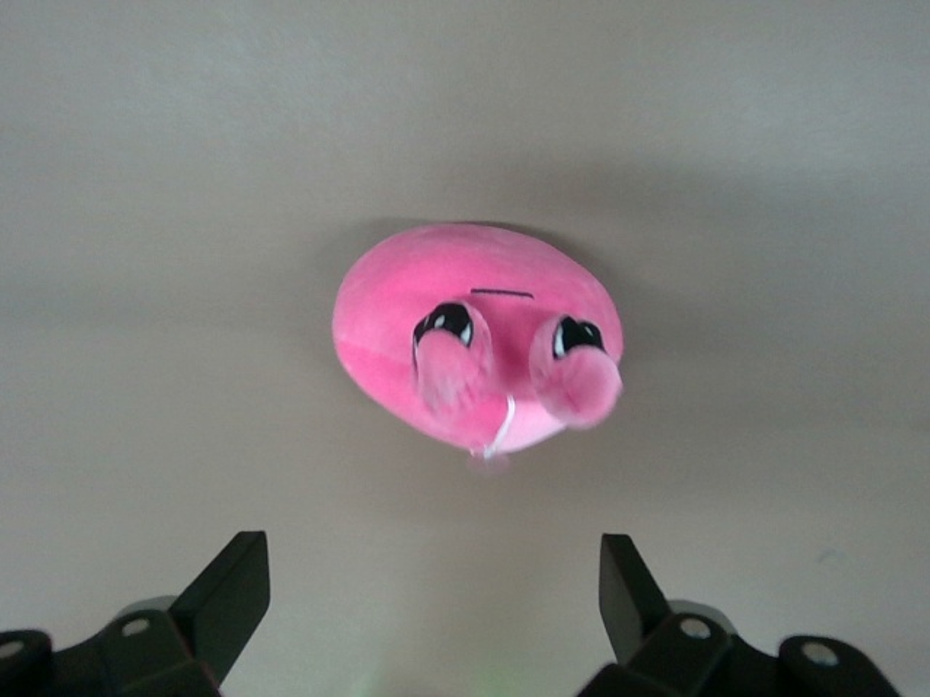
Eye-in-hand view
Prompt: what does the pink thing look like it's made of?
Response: It looks like soft, fuzzy plush fabric.

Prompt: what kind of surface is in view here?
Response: A plain, smooth light grey or off-white surface with some soft shadows.

Prompt: From the fingertips, how would one move along the gripper's axes to arrive at the toy at pixel column 481, row 349? Use cm. Positive means left and down and forward.
Response: [-1.6, -5.5, +11.6]

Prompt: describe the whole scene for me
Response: A round pink plush toy with two bulging black-and-white eyes and a short dark stitched line lies near the middle of the view. Two black gripper fingers reach in from the bottom left and bottom right corners. Nothing else is on the plain pale surface.

